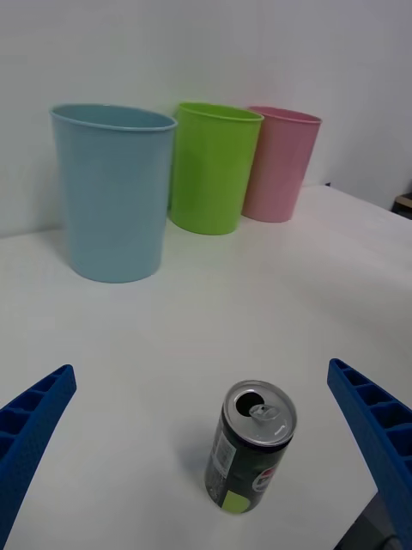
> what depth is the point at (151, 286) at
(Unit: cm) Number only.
51.4
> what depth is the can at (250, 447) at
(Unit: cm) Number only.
22.0
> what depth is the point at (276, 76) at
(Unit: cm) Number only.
76.2
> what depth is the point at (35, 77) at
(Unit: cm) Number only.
49.3
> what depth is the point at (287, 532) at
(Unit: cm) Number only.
26.3
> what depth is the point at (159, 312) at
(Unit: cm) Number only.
46.6
